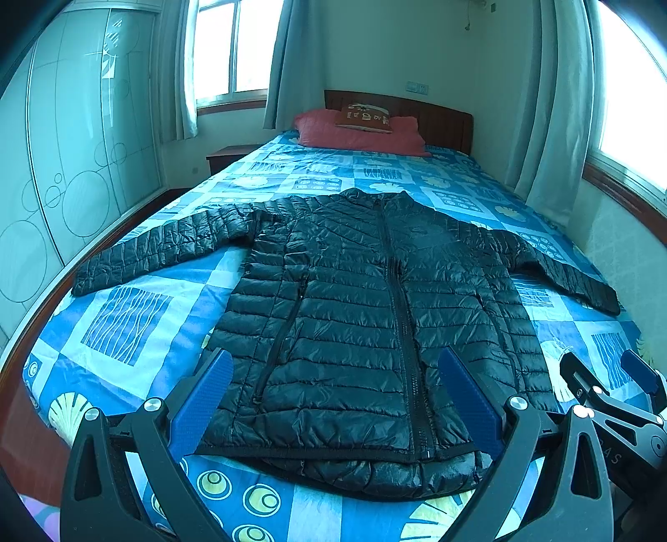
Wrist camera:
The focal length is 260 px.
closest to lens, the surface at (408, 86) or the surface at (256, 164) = the surface at (256, 164)
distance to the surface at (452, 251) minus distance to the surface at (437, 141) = -1.119 meters
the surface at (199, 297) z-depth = 0.362 meters
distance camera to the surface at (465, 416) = 0.078 meters
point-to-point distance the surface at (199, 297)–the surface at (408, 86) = 2.011 meters
